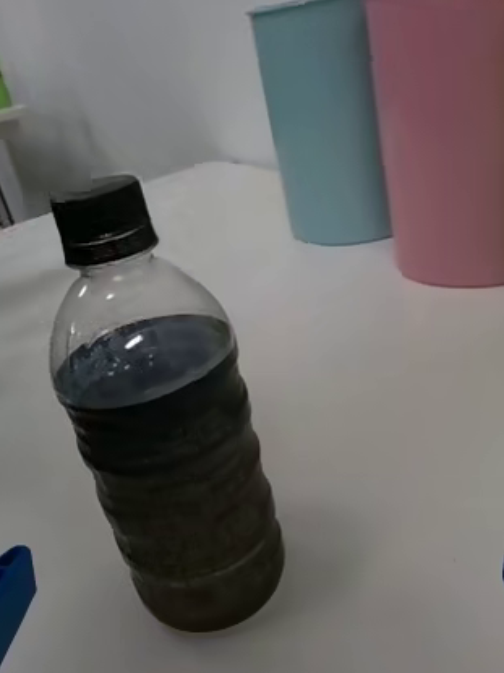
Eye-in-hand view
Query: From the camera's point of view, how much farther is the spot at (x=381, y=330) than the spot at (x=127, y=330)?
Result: ~27.1cm
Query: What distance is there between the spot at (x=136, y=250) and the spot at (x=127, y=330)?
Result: ~2.6cm
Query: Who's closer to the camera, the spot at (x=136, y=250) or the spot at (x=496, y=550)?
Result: the spot at (x=136, y=250)
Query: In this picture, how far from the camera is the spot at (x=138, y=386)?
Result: ~20.9cm
